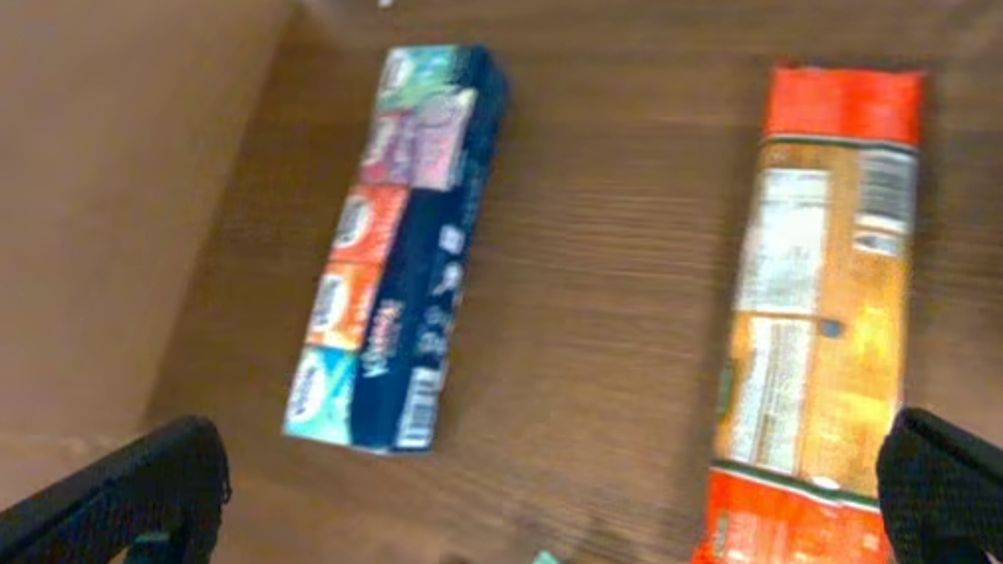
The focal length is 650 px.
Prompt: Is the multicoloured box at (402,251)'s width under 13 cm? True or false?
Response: true

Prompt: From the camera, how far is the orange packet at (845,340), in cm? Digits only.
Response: 31.5

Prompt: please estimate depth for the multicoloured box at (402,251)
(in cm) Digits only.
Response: 39.0

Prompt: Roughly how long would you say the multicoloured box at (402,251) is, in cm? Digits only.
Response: 26.2

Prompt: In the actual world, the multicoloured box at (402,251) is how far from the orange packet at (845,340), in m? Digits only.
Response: 0.251

